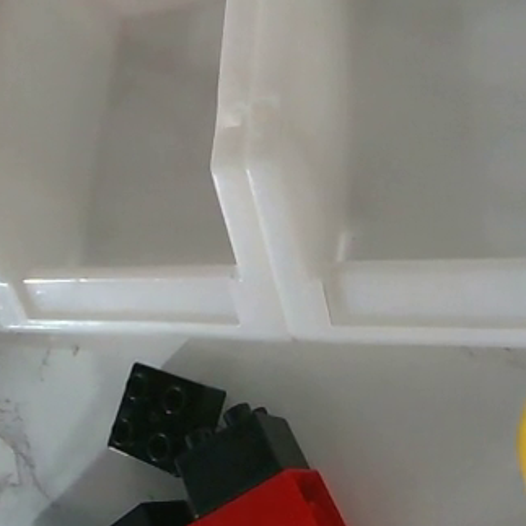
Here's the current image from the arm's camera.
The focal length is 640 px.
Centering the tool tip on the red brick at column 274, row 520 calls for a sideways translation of 2.0 cm right.
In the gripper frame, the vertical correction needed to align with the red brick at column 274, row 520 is 9.9 cm down.
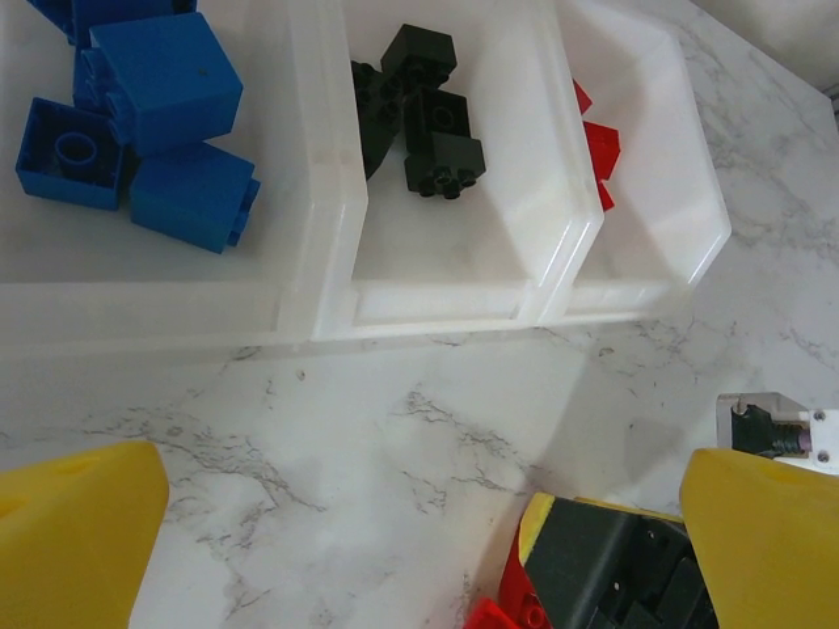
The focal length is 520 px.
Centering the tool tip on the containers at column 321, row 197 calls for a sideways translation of 3.6 cm left.
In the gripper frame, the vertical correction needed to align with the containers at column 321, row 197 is 2.0 cm up.
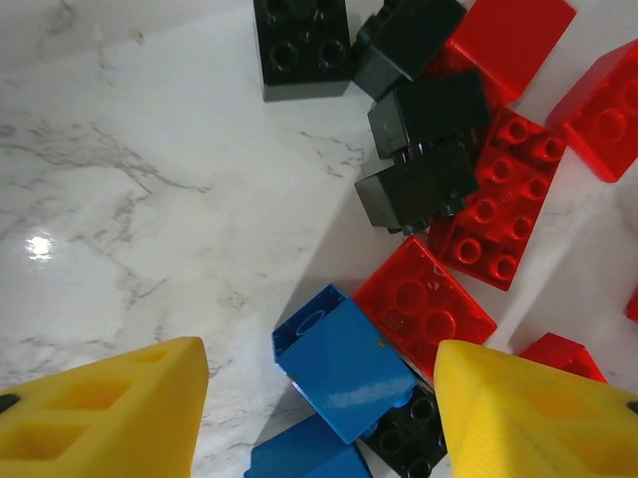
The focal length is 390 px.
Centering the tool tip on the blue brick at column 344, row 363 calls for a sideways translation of 0.7 cm right.
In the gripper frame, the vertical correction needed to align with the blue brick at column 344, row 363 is 2.5 cm down.
